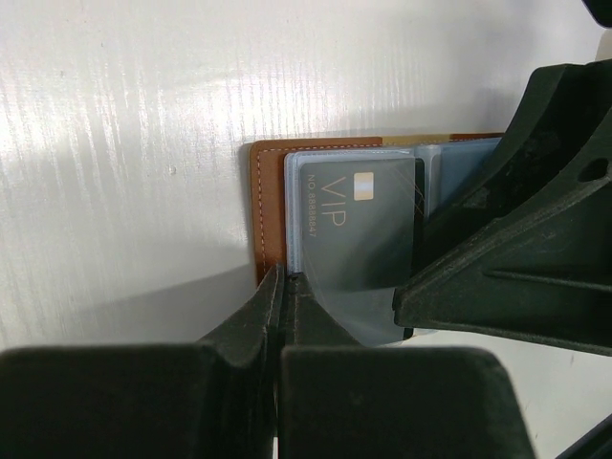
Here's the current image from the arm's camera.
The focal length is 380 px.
Question: What's the horizontal offset of the grey credit card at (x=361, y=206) from the tool tip in this view? Give it in millimetres.
Answer: right by 28 mm

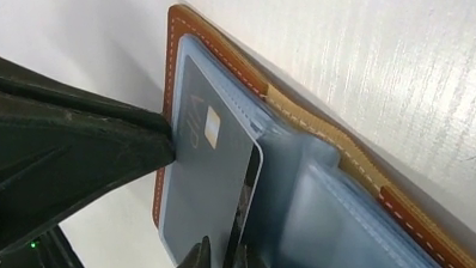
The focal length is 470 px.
Question: What's the horizontal offset of the wallet from the tool tip in this view? Give it in millimetres.
Answer: right by 27 mm

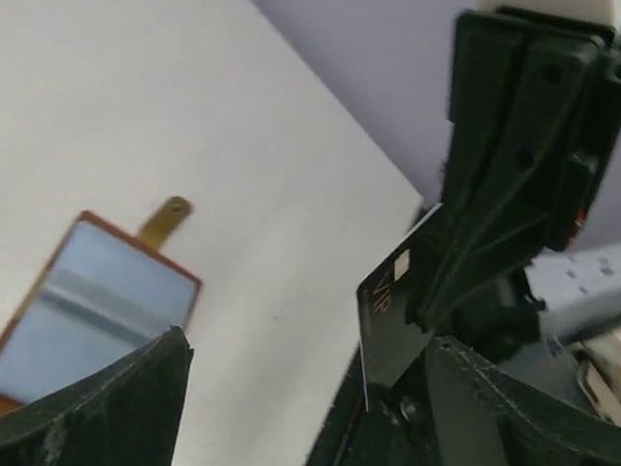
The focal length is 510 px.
Question: What's the horizontal offset of the black VIP credit card from the tool tip in this view? Give it in millimetres.
Answer: right by 34 mm

